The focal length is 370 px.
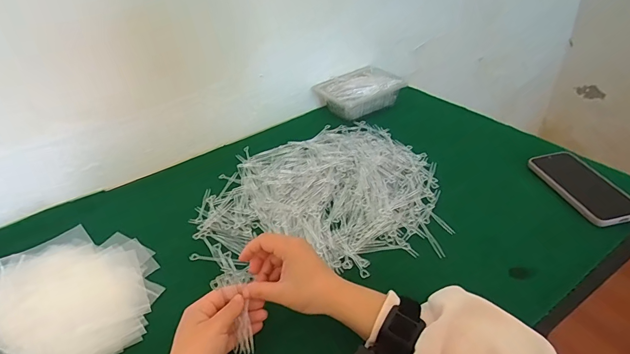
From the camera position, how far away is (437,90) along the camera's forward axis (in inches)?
50.75

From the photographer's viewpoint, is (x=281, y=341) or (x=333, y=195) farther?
(x=333, y=195)

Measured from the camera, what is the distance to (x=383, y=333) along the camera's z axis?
36.1cm

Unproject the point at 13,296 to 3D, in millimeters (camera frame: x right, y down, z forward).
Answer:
(-378, 151, 471)

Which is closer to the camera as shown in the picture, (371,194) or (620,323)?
(371,194)

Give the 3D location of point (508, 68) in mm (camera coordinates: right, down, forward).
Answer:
(608, -341, 1180)

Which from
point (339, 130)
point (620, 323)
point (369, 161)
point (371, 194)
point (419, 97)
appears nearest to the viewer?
point (371, 194)

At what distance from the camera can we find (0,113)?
1.827 ft

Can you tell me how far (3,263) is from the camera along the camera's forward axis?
1.672 feet

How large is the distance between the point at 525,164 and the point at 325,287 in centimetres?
43.0

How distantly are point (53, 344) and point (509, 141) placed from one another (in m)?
0.734

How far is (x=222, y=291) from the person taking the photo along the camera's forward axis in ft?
1.378

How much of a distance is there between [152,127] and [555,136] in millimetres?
1487

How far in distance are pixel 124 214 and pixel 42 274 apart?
0.142 meters

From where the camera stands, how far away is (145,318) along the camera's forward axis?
0.461 metres

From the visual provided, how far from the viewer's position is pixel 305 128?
85.2cm

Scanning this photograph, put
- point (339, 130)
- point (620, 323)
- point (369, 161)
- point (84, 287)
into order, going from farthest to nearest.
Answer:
point (620, 323)
point (339, 130)
point (369, 161)
point (84, 287)

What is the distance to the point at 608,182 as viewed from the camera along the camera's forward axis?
0.566m

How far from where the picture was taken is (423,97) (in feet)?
2.747

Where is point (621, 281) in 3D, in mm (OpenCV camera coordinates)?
(980, 334, 1198)

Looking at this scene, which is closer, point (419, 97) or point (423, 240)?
point (423, 240)

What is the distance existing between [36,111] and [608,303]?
157.0 cm

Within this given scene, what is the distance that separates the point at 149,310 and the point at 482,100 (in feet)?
3.881
